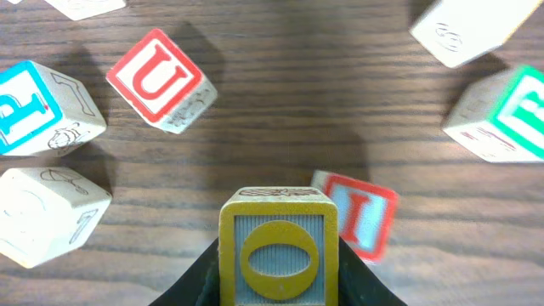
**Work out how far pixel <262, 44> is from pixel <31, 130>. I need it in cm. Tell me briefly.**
They're about 10.7 cm apart.

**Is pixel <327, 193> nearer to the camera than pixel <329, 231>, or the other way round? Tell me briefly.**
It looks like pixel <329, 231> is nearer.

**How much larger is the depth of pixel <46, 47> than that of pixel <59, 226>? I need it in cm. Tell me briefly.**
Roughly 3.2 cm.

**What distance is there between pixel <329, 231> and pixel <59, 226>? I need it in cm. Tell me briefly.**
Best guess: 10.6 cm.

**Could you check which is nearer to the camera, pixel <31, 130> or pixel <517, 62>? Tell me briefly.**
That would be pixel <31, 130>.

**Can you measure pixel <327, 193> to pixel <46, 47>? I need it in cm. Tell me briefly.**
Approximately 15.8 cm.

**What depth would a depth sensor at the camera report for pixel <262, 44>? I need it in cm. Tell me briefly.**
Close to 14.2 cm.

